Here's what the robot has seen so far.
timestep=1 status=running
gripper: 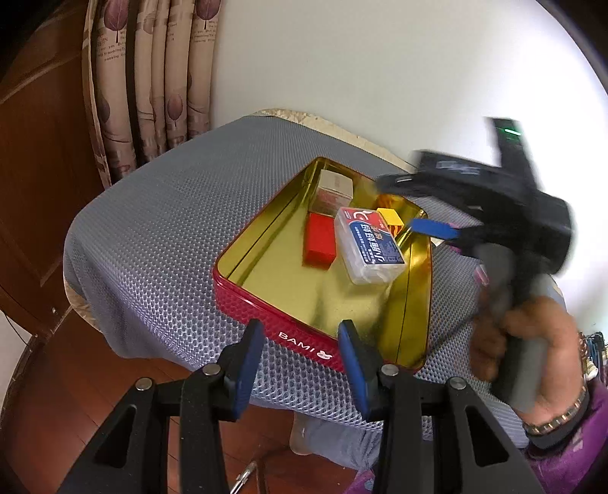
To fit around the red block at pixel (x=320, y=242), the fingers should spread 3 cm.
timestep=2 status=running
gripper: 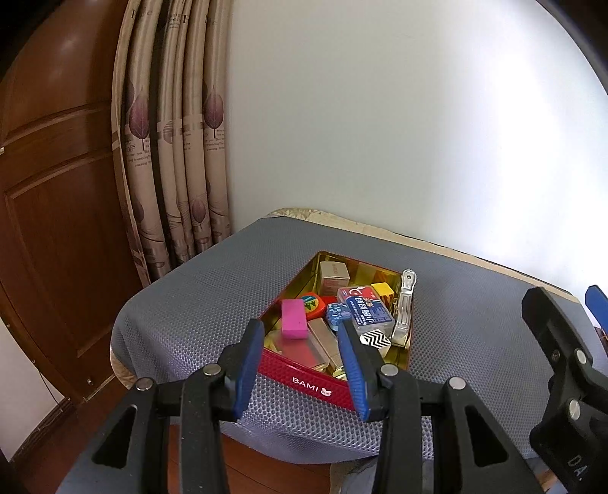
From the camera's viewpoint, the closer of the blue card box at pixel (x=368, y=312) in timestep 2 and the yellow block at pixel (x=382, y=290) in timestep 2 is the blue card box.
